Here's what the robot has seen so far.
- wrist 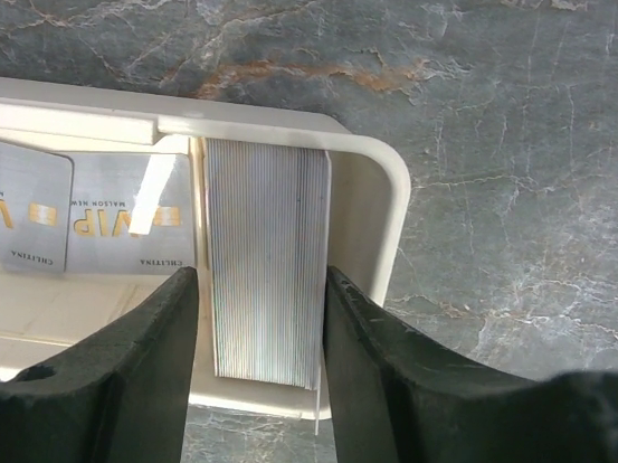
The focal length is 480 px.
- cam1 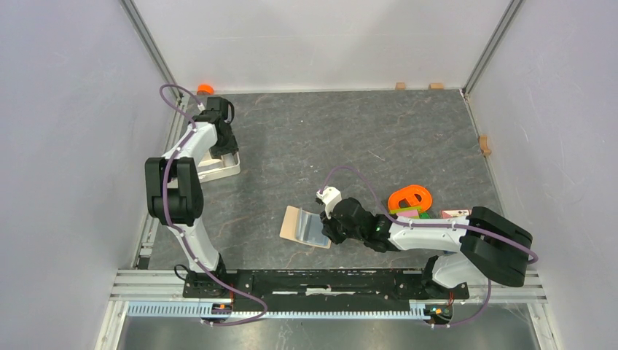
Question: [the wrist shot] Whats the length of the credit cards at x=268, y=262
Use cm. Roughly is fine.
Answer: 7 centimetres

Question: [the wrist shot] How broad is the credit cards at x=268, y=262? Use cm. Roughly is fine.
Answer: 3 centimetres

